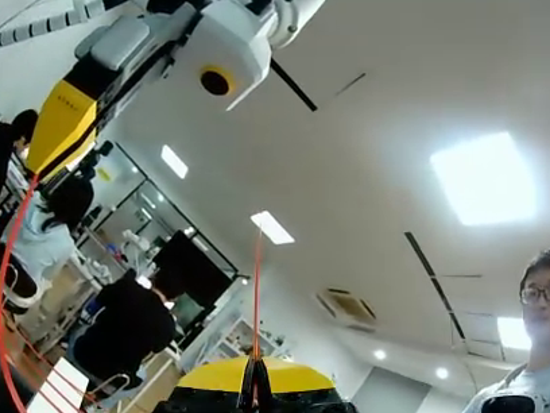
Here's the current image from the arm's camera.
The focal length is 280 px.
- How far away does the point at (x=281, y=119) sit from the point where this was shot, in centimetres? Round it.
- 235 centimetres
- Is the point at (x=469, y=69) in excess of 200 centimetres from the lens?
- no
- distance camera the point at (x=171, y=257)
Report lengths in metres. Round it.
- 2.15 metres
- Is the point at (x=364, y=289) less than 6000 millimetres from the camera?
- yes
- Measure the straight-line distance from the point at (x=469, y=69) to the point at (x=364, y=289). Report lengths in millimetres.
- 2945 millimetres
